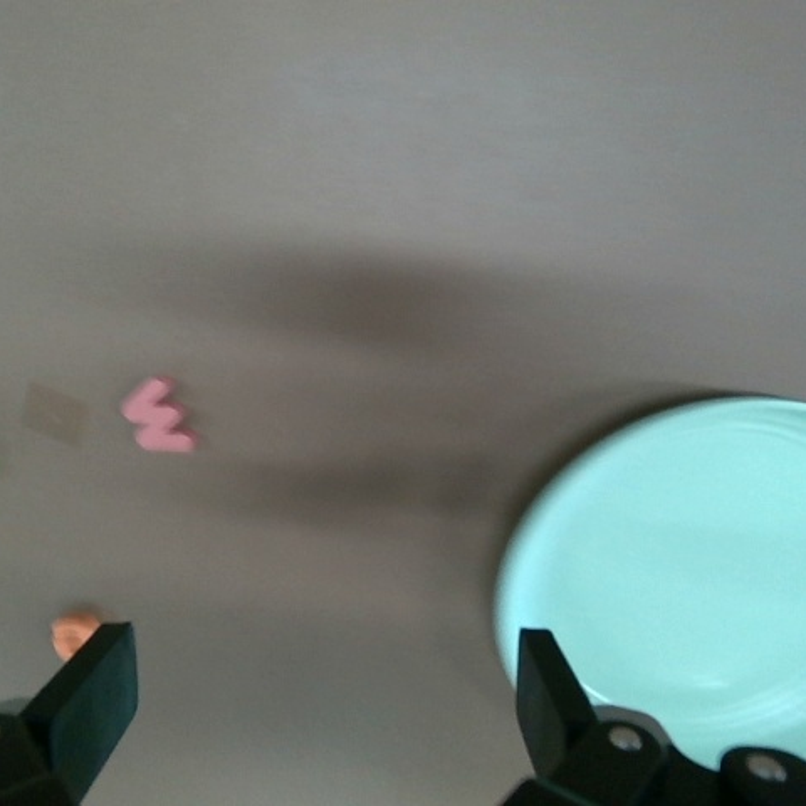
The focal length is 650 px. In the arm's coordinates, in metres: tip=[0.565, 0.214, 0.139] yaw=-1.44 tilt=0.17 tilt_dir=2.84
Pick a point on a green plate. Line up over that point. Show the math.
Green plate: at (714, 570)
Spot straight below the gripper: (370, 452)
Gap right in the picture ≈ 0.159 m
Gap up in the picture ≈ -0.055 m
Picture right, in the arm's axes = (cos(yaw), sin(yaw)) = (cos(-1.44), sin(-1.44)) = (0.130, -0.991)
Picture up, in the arm's axes = (-sin(yaw), cos(yaw)) = (0.991, 0.130)
Move = gap right × picture right + gap up × picture up = 0.159 × (0.130, -0.991) + (-0.055) × (0.991, 0.130) = (-0.034, -0.165) m
Goal = tip + move = (0.565, 0.214) + (-0.034, -0.165) = (0.531, 0.049) m
Length of the move = √((-0.034)² + (-0.165)²) = 0.168 m
Lined up already (within 0.02 m)? 0.168 ≥ 0.02, so no
